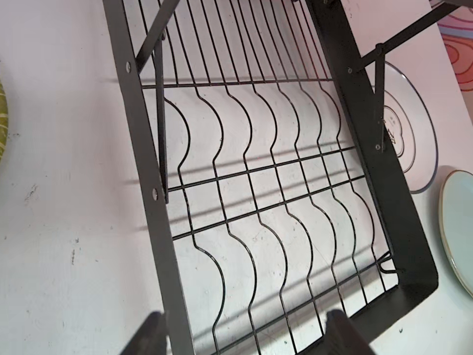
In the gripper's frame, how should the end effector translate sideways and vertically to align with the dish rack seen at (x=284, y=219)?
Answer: right: 4.4 cm / down: 13.5 cm
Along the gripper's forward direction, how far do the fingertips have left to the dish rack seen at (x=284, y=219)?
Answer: 21.6 cm
